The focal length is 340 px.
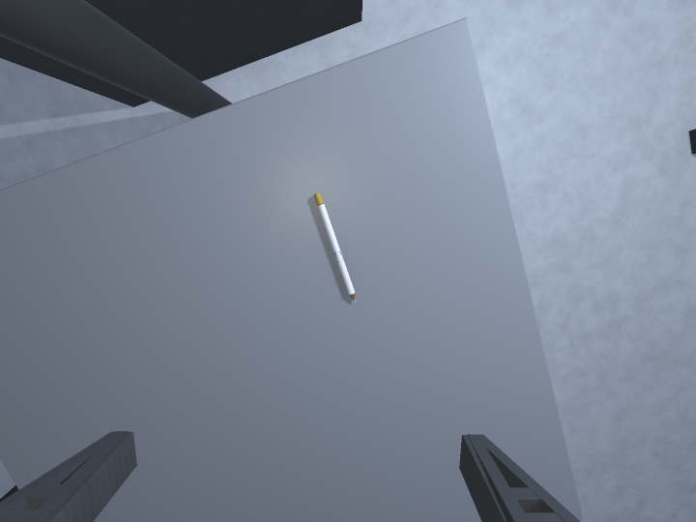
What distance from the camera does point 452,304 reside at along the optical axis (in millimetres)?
407

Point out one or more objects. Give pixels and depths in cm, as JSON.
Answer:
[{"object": "pen", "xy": [334, 245], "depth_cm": 38.7}]

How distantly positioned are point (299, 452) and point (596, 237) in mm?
1159

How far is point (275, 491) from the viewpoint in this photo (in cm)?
46.6

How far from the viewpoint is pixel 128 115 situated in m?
1.078

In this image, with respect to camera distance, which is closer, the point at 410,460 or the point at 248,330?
the point at 248,330

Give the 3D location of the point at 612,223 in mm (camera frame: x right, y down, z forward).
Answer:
(860, -121, 1119)

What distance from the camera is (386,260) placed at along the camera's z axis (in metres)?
0.398

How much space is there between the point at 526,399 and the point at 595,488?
1355 millimetres

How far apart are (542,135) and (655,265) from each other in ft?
1.925

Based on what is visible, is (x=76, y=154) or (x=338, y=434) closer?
(x=338, y=434)

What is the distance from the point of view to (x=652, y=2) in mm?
988

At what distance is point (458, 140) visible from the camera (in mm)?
369

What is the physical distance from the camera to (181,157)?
378 mm

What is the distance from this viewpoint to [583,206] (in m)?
1.109

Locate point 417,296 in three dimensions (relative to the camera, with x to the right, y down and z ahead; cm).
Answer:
(8.2, 4.2, 40.6)

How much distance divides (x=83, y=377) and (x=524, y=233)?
3.850 feet

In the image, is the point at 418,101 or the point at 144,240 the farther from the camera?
the point at 144,240
